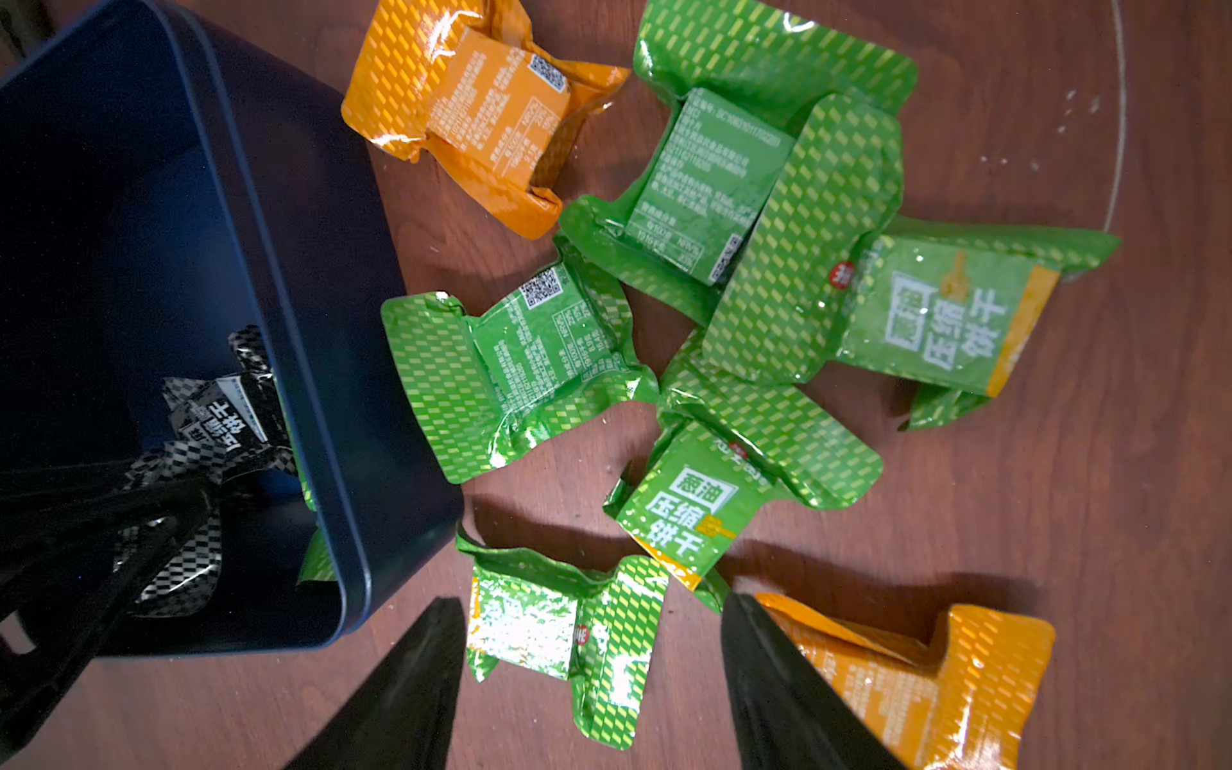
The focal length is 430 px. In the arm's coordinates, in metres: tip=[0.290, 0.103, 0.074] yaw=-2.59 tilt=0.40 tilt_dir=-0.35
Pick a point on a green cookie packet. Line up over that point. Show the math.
Green cookie packet: at (751, 447)
Spot straight below the gripper: (637, 532)
Error right in the image ~ 0.033 m
Error up in the image ~ 0.027 m
Image right, in the arm's axes = (cos(yaw), sin(yaw)) = (cos(-2.59), sin(-2.59)) = (-0.852, -0.524)
Image up, in the arm's axes = (-sin(yaw), cos(yaw)) = (0.524, -0.852)
Move = error right * image right + error up * image up = 0.033 * (-0.852, -0.524) + 0.027 * (0.524, -0.852) = (-0.014, -0.040) m
Target = tip + move = (0.290, 0.103) + (-0.014, -0.040) = (0.276, 0.063) m
Length of the move = sqrt((-0.014)**2 + (-0.040)**2) = 0.042 m
Lined up to begin with (within 0.02 m)? 0.042 >= 0.02, so no
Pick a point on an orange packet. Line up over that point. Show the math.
Orange packet: at (943, 699)
Spot straight below the gripper: (637, 532)
Error right in the image ~ 0.089 m
Error up in the image ~ -0.038 m
Image right, in the arm's axes = (cos(yaw), sin(yaw)) = (cos(-2.59), sin(-2.59)) = (-0.852, -0.524)
Image up, in the arm's axes = (-sin(yaw), cos(yaw)) = (0.524, -0.852)
Move = error right * image right + error up * image up = 0.089 * (-0.852, -0.524) + (-0.038) * (0.524, -0.852) = (-0.096, -0.014) m
Target = tip + move = (0.290, 0.103) + (-0.096, -0.014) = (0.194, 0.089) m
Length of the move = sqrt((-0.096)**2 + (-0.014)**2) = 0.097 m
Lined up to begin with (within 0.02 m)? 0.097 >= 0.02, so no
